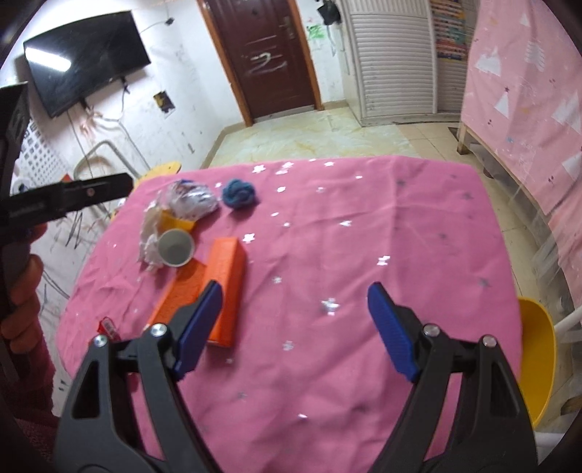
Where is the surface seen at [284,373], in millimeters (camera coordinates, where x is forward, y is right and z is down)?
(130, -7, 98)

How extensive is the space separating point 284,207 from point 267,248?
0.052m

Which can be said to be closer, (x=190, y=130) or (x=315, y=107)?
(x=190, y=130)

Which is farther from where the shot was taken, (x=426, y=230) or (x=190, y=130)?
(x=190, y=130)

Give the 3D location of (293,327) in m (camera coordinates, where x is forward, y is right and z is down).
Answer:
(0.151, -0.001, 0.071)

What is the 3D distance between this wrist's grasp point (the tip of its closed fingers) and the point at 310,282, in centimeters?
4.4

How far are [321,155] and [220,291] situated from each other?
1.668m

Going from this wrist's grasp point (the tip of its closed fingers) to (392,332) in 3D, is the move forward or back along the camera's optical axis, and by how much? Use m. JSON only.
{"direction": "back", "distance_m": 0.051}

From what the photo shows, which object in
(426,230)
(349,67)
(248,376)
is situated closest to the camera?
(248,376)

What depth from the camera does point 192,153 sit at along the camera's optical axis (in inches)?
69.47

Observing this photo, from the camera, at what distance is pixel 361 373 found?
11.7 centimetres

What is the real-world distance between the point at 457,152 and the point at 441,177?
5.421 ft

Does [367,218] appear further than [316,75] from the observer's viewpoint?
No

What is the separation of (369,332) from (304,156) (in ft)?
5.513

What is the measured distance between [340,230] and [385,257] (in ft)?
0.157

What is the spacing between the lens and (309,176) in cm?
25.4

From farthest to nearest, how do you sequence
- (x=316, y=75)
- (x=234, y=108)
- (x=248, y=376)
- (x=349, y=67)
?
1. (x=234, y=108)
2. (x=316, y=75)
3. (x=349, y=67)
4. (x=248, y=376)

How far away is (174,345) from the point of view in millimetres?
62

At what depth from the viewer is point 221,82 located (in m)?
1.973

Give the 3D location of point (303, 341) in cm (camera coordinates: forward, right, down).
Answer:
(14.2, 0.6, 7.8)

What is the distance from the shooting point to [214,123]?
87.45 inches

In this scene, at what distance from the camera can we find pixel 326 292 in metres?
0.163

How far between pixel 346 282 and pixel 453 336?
0.306ft

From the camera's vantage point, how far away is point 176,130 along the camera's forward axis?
153.7 cm

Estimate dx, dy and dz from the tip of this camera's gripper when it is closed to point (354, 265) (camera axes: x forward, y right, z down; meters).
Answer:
(0.042, 0.046, -0.008)

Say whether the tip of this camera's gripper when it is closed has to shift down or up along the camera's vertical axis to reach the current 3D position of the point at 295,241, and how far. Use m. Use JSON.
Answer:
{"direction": "up", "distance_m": 0.025}

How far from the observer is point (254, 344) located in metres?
0.148
